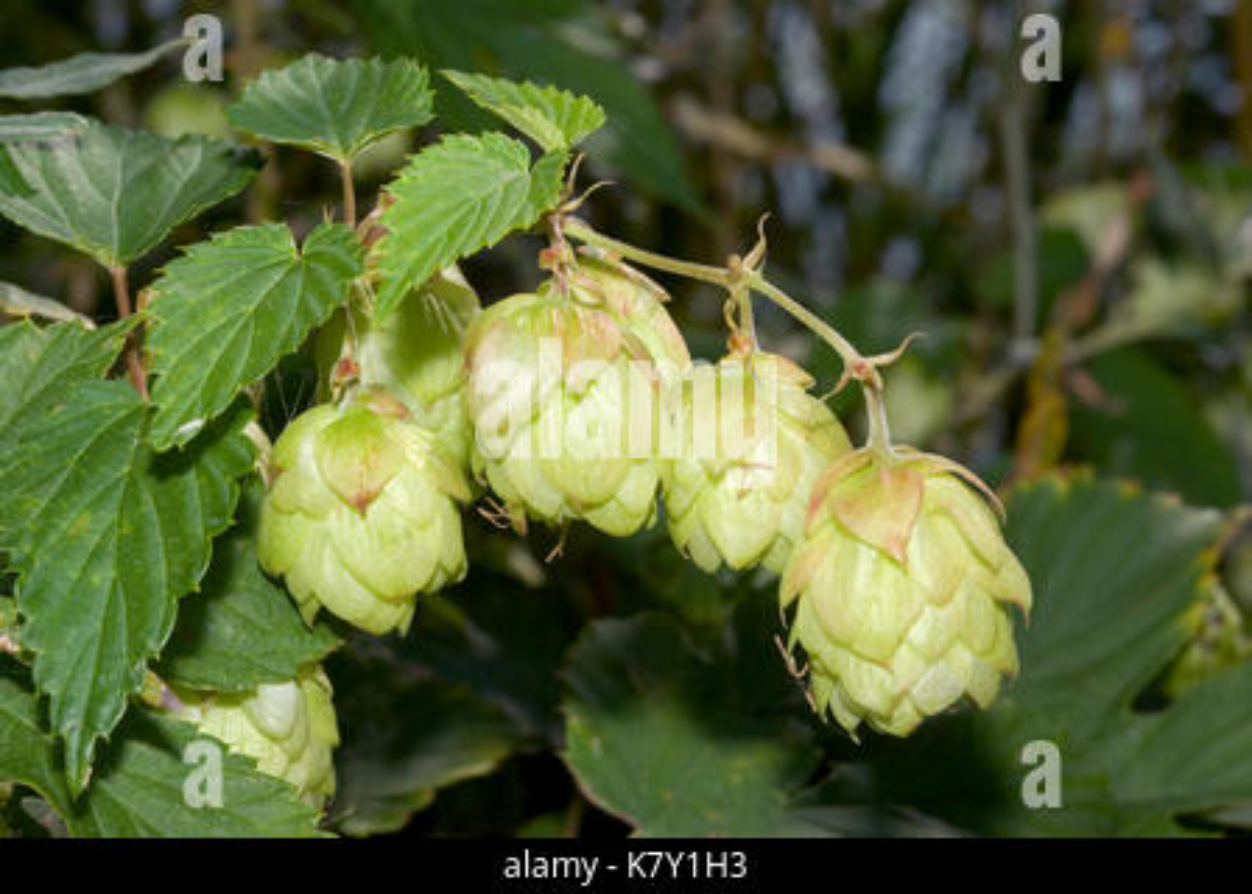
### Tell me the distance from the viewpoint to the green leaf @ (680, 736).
Maybe 348 mm.

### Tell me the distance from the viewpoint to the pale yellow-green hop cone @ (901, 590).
Maybe 242 mm.

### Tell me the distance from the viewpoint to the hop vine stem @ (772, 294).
Maybe 247 mm.

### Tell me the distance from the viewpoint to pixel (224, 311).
Maybe 244 mm.

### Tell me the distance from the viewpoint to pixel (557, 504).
Maybe 246 mm.

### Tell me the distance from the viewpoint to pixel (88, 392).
Maybe 247 mm.

